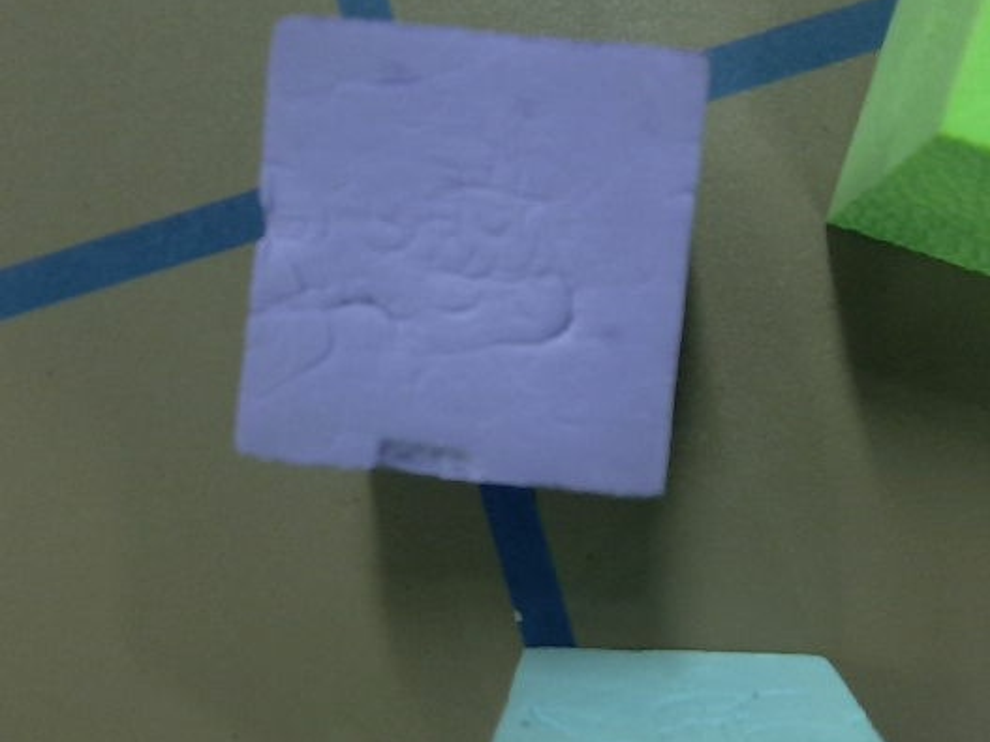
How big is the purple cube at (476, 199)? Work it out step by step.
Real size ≈ 5.9 cm
Edge pixels: (451, 478), (492, 35)
Apparent size = √((492 − 451)² + (478 − 35)²) = 445 px
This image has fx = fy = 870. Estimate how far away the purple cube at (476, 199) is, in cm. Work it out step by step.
Distance = focal length × real size / apparent size = 870 × 5.9 / 445 = 11.5 cm
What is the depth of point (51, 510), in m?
0.18
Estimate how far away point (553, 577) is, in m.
0.17
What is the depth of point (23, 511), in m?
0.18
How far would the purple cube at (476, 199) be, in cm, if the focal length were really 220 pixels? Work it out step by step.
Distance = focal length × real size / apparent size = 220 × 5.9 / 445 = 2.9 cm
